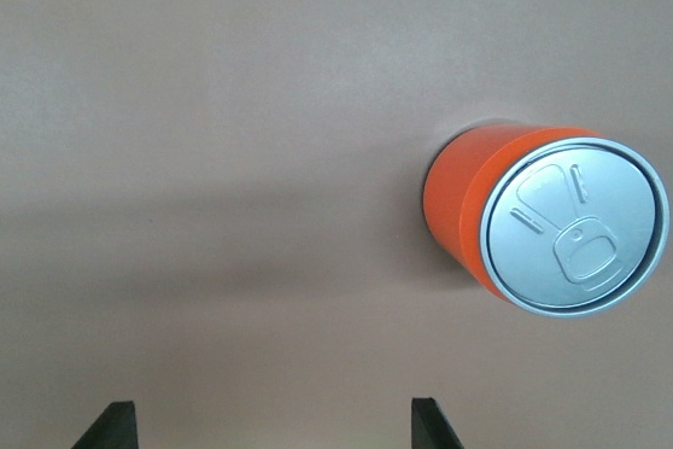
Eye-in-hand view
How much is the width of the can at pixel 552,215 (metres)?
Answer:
~0.162 m.
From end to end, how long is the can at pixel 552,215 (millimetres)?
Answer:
~245 mm.
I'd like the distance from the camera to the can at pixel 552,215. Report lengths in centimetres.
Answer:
~40.4 cm.
